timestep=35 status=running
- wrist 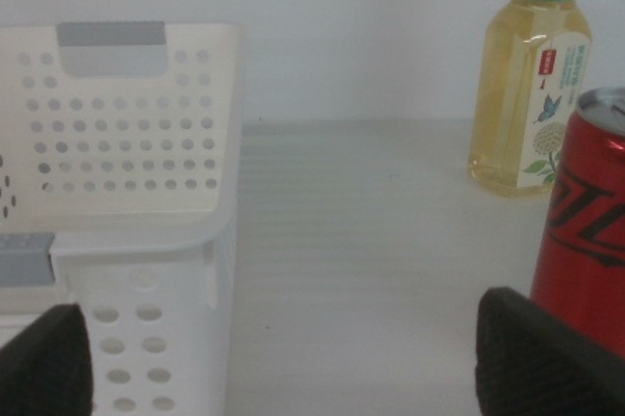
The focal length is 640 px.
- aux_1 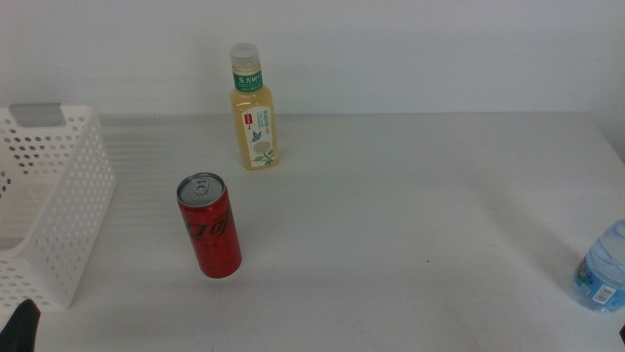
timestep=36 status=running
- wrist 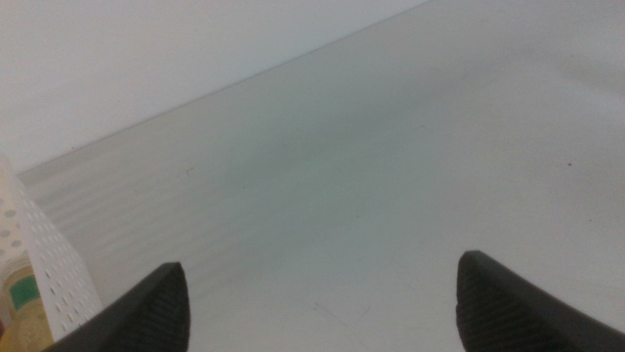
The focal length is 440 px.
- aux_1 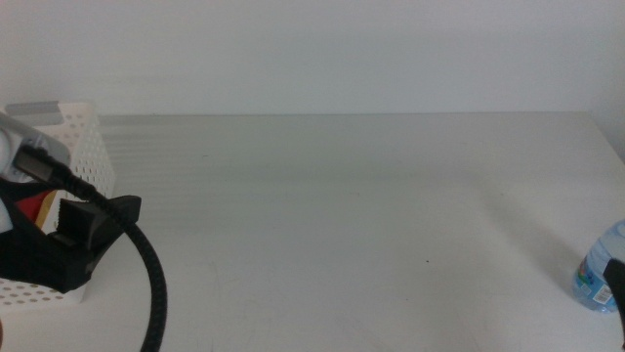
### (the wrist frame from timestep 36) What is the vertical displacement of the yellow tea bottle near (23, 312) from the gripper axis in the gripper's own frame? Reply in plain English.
In the gripper's frame, the yellow tea bottle near (23, 312)'s up/down displacement from the approach line is 0.150 m down.

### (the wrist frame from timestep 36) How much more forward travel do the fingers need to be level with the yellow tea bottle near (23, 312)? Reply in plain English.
The approach-axis offset between the TCP and the yellow tea bottle near (23, 312) is 0.182 m.

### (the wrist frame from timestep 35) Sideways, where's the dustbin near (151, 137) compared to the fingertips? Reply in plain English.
To line the gripper up with the dustbin near (151, 137), it needs to move 0.088 m left.

